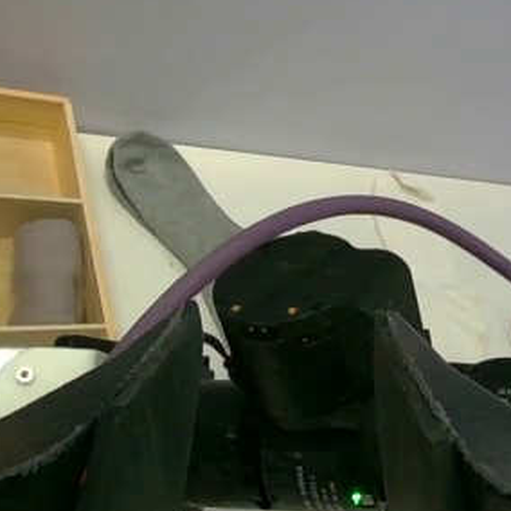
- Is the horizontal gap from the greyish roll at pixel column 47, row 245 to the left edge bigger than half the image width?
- no
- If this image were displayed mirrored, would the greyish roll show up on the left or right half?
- right
